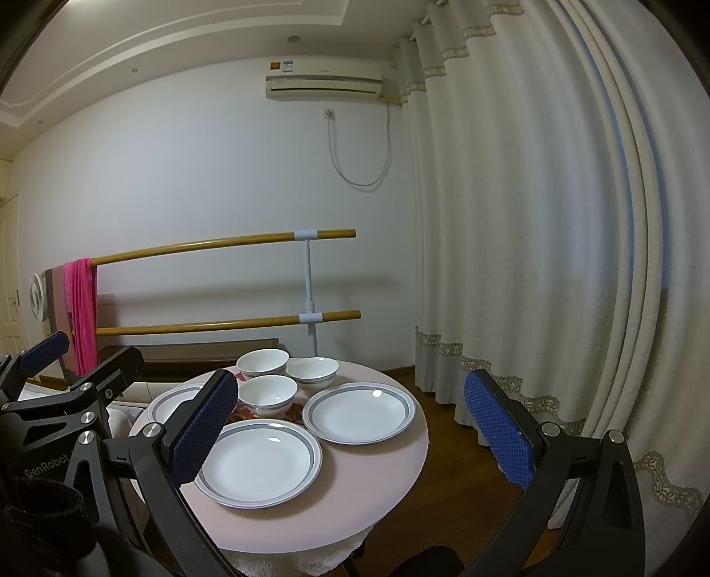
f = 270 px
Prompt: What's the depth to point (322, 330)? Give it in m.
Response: 1.72 meters

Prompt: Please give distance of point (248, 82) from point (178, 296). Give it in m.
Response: 1.48 meters

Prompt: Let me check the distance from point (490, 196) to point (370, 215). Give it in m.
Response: 0.88 meters

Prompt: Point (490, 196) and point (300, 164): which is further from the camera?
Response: point (300, 164)

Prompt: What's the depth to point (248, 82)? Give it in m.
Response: 1.33 meters

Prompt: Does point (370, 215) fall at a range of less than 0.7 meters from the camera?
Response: nope

